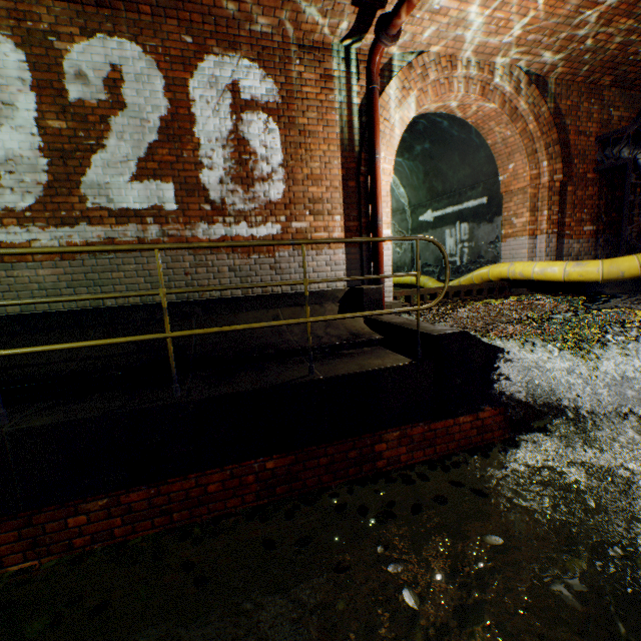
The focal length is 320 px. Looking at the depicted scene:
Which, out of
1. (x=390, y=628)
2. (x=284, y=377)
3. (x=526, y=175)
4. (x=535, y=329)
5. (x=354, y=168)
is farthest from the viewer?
(x=526, y=175)

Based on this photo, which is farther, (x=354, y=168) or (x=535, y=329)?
(x=535, y=329)

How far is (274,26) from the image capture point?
4562 millimetres

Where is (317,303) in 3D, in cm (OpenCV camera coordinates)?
(-4, -27, 533)

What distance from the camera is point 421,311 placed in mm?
6492

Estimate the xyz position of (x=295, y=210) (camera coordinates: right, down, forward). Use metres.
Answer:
(-0.39, -1.75, 5.12)

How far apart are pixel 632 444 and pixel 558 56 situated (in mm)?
6708

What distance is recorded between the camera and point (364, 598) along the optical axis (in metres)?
3.71

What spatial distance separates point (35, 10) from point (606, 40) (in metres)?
8.61

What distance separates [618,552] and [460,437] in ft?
13.5

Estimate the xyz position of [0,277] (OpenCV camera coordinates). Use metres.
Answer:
(-4.09, -0.54, 4.10)

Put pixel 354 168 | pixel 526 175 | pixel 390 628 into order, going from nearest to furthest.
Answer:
pixel 390 628 < pixel 354 168 < pixel 526 175

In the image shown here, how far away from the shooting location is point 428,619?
13.3ft

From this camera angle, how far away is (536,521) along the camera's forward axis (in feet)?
15.6

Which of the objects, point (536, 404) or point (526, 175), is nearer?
point (536, 404)

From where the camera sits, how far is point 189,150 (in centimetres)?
455

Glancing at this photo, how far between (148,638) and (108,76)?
6.36 meters

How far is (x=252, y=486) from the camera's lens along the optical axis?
3.12 metres

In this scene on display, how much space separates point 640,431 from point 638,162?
16.9ft

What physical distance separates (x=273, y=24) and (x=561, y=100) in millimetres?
5814

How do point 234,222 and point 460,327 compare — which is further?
point 460,327

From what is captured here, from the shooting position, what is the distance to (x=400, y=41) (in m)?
5.05

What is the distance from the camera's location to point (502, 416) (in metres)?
4.00
